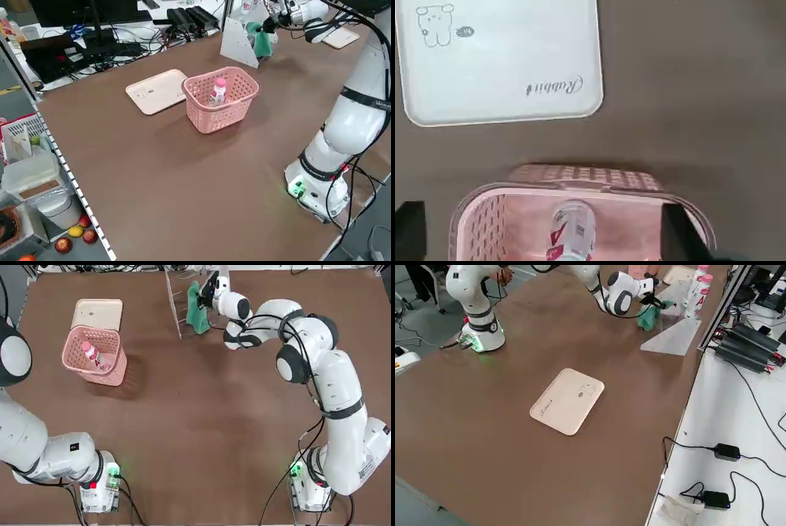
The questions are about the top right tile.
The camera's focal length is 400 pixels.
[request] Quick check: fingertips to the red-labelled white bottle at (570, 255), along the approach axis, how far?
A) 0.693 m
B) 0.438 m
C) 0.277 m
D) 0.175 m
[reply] C) 0.277 m
